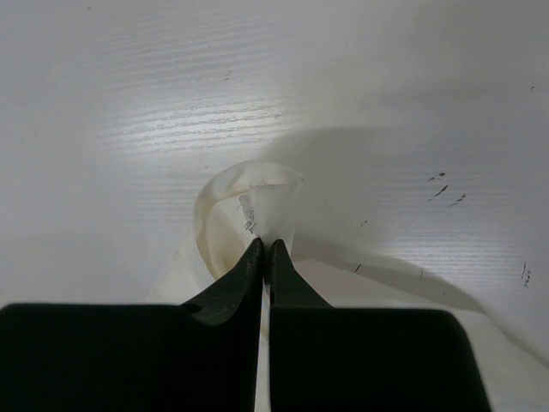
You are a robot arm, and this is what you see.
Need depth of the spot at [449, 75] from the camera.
0.206 metres
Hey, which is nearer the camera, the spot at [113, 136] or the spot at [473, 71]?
The spot at [473, 71]
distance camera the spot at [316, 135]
0.228 metres
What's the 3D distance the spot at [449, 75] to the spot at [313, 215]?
0.125 metres
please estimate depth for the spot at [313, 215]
0.246 metres
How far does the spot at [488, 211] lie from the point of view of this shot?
0.228 metres
